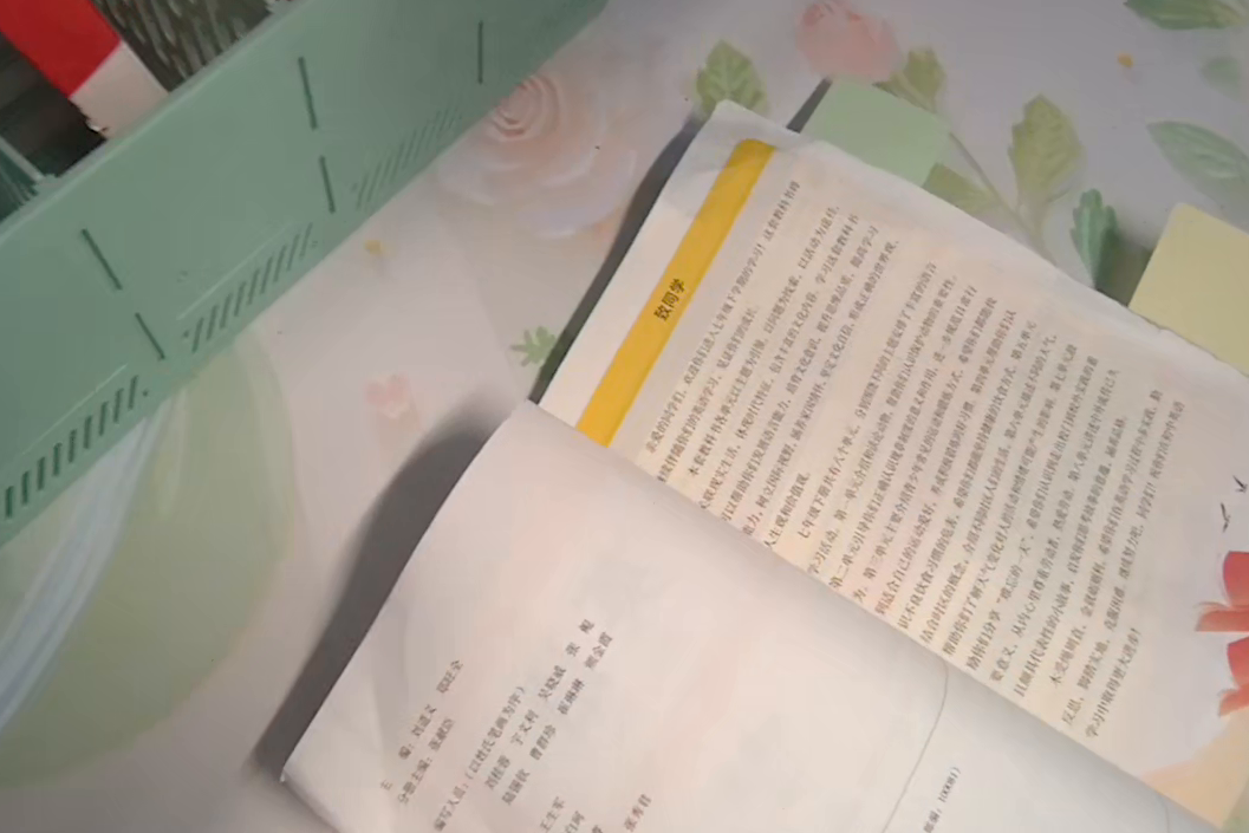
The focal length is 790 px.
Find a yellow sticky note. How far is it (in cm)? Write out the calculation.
Location: (1215, 285)
Edges: (1189, 340), (1241, 230)
Apparent size = sqrt((1241 - 1189)^2 + (340 - 230)^2) = 122 px
Actual size: about 4.7 cm
Depth = focal length * actual size / apparent size = 790 * 4.7 / 122 = 30.4 cm
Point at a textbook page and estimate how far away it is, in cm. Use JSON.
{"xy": [687, 782], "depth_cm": 23.2}
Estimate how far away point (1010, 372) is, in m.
0.289
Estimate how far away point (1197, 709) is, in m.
0.263
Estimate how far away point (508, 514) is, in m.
0.240
